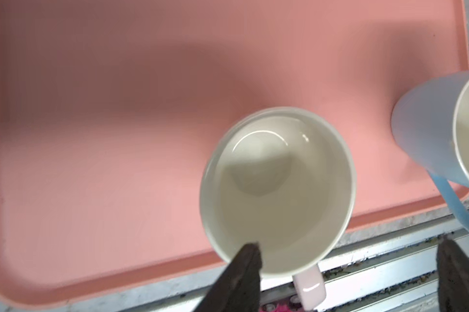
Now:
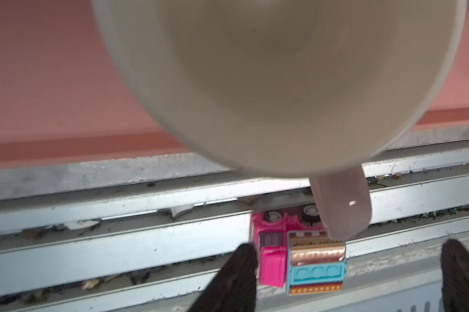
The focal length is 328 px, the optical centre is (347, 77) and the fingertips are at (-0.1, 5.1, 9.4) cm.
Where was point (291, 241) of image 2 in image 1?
out of view
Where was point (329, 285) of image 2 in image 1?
out of view
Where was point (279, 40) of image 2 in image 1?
[266, 184]
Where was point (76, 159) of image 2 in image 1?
[136, 285]
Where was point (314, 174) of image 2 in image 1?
[294, 272]
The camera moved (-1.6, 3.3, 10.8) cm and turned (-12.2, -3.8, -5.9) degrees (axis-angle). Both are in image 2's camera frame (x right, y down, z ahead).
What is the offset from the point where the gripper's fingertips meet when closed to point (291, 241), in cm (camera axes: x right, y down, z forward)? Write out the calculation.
Match in image 1: out of view, so can't triangulate
Depth ~ 16.4 cm
Right of the camera ~ -2.8 cm
Down from the camera ~ 7.6 cm
Offset = (right, down, depth) - fingertips = (-2.8, 7.6, 16.4) - (-0.1, 5.1, 9.4) = (-2.7, 2.5, 7.0) cm
Would the fingertips close on that exact spot? no
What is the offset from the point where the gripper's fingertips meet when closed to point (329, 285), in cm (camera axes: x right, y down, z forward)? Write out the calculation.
Match in image 1: out of view, so can't triangulate
Depth ~ 16.7 cm
Right of the camera ~ -0.9 cm
Down from the camera ~ 9.9 cm
Offset = (right, down, depth) - fingertips = (-0.9, 9.9, 16.7) - (-0.1, 5.1, 9.4) = (-0.8, 4.8, 7.3) cm
Would the fingertips close on that exact spot? no
